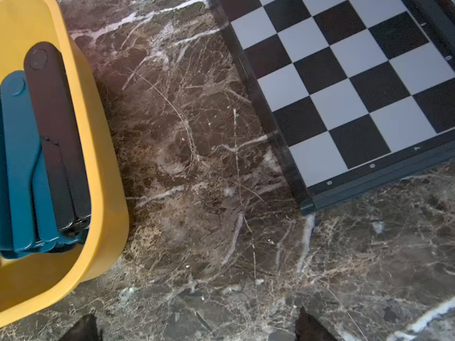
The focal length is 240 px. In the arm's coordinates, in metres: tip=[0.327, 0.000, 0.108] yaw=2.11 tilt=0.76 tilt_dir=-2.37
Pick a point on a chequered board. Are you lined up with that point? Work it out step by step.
Chequered board: pixel (363, 90)
Where the gripper would land, going straight down: (222, 294)
Gap right in the picture ≈ 0.104 m
Gap up in the picture ≈ 0.128 m
Picture right, in the arm's axes = (cos(yaw), sin(yaw)) = (cos(2.11), sin(2.11)) = (-0.513, 0.858)
Picture up, in the arm's axes = (-sin(yaw), cos(yaw)) = (-0.858, -0.513)
Move = gap right × picture right + gap up × picture up = 0.104 × (-0.513, 0.858) + 0.128 × (-0.858, -0.513) = (-0.163, 0.024) m
Goal = tip + move = (0.327, 0.000) + (-0.163, 0.024) = (0.164, 0.024) m
Length of the move = √((-0.163)² + 0.024²) = 0.165 m
Lined up (within 0.02 m)? 0.165 ≥ 0.02, so no
